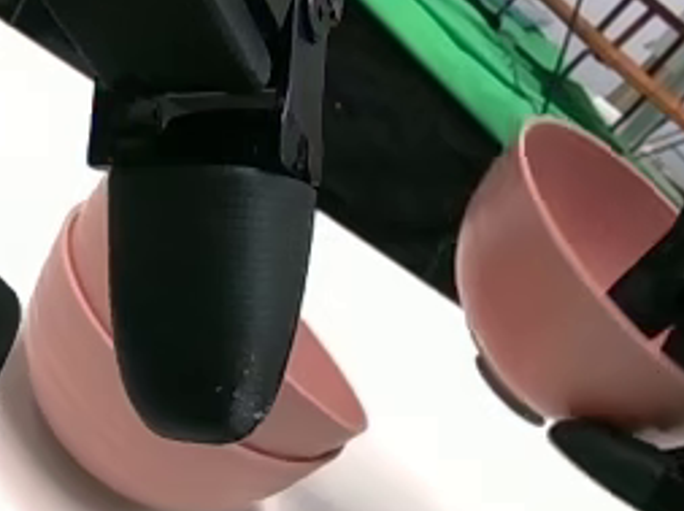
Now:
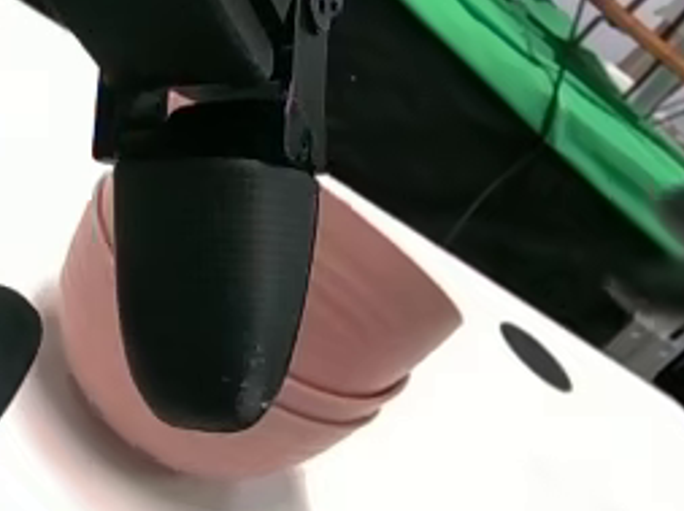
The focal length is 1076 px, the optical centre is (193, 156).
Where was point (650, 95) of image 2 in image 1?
[636, 129]
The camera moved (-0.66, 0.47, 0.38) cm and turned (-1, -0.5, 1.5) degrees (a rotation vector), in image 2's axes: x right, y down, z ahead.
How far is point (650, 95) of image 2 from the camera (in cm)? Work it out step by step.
Same point in image 1: (636, 129)
Lens distortion: small
With the camera's turn undone = (636, 129) rotated by (1, 0.5, -1.5) degrees = (646, 98)
Shift in x = 646 − 650 = -4 px, too small to triangulate
Depth by eye ≈ 147.8 cm
